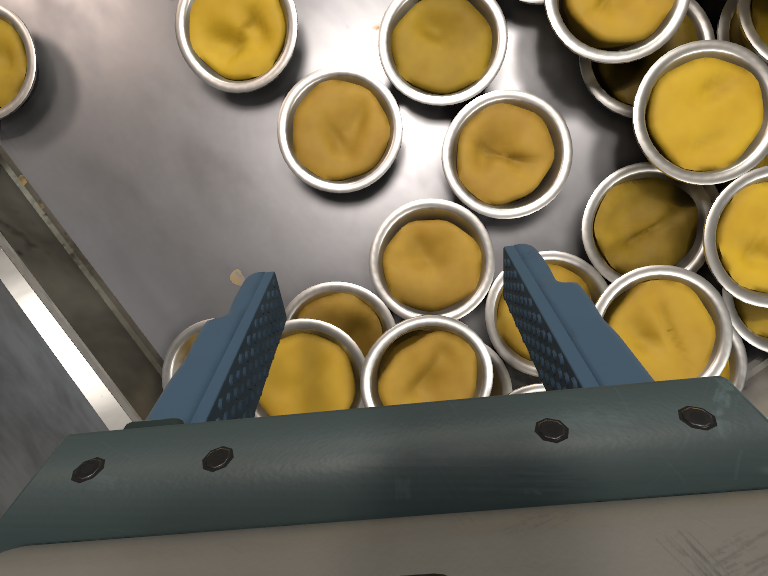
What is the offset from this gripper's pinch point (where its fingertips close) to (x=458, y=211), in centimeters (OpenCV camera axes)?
(3.5, -3.7, 7.1)

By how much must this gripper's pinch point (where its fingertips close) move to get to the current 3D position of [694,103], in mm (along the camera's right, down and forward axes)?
(137, -81, 46)

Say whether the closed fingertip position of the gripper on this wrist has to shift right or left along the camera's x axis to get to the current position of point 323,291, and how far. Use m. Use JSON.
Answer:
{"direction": "left", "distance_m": 0.034}

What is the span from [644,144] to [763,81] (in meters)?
0.06

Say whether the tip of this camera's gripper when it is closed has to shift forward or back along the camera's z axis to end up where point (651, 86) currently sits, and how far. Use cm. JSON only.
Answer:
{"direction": "forward", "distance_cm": 4.6}

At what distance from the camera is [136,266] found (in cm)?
26.1

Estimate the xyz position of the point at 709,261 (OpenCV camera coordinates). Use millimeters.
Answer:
(147, -12, 210)

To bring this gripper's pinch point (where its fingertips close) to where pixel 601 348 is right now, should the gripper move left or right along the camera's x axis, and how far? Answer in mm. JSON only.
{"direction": "right", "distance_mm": 45}

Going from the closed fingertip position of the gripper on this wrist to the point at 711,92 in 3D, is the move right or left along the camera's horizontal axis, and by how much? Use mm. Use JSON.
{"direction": "right", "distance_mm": 146}

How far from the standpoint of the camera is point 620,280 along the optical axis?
0.699ft

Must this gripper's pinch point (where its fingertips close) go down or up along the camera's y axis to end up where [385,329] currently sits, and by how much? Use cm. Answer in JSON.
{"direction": "down", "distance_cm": 2.3}

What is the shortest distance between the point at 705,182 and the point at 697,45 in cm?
6.1

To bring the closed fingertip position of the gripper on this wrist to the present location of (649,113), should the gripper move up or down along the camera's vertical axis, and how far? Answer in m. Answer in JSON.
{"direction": "up", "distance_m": 0.078}

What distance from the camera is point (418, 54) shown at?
234mm

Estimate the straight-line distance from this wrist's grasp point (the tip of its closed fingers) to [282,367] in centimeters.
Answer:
8.9

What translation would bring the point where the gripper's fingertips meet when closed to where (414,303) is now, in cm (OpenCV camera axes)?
(1.3, 1.0, 7.5)

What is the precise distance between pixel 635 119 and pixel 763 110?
57 millimetres

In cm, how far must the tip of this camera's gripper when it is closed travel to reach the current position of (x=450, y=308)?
8.3

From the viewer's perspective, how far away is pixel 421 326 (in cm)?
21.4

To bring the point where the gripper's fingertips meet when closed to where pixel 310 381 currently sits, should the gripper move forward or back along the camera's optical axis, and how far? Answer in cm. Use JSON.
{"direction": "forward", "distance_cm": 6.2}
